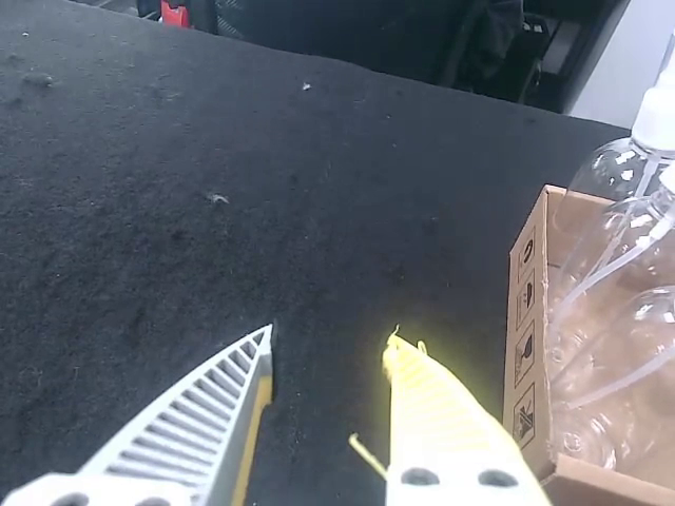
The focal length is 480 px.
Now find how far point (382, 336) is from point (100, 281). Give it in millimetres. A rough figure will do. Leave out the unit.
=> 151
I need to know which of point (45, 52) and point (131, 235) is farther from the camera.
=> point (45, 52)
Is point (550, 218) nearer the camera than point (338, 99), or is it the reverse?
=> point (550, 218)
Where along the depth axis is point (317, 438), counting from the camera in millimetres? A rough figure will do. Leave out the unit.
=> 211
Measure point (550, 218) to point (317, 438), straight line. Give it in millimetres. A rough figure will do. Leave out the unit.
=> 164
